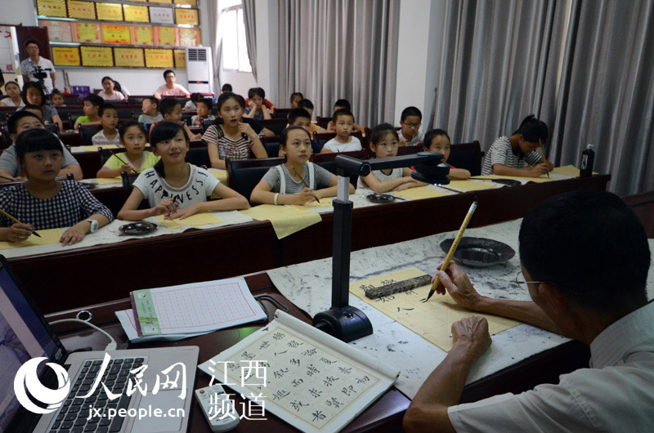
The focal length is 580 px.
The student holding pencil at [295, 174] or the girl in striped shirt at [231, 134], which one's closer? the student holding pencil
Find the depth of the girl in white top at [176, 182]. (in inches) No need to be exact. 112 in
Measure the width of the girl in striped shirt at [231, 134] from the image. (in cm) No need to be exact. 37 cm
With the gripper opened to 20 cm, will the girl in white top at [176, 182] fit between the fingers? no
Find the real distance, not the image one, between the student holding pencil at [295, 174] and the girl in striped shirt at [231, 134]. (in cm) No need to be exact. 126 cm
